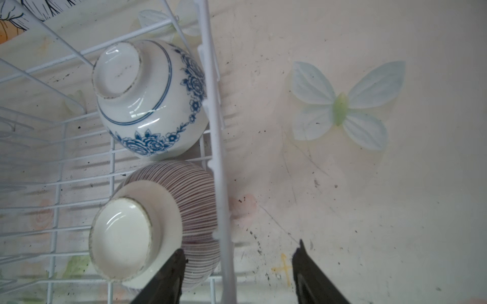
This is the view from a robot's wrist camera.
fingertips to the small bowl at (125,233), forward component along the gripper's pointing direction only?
1.7 cm
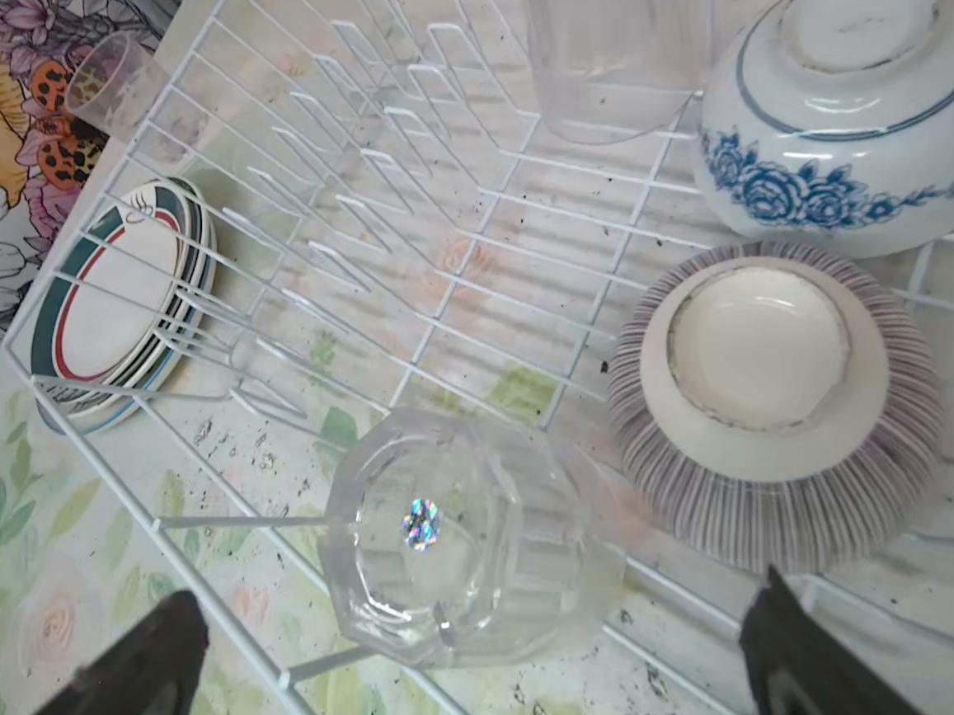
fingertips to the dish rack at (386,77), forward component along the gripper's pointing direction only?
41.3 cm
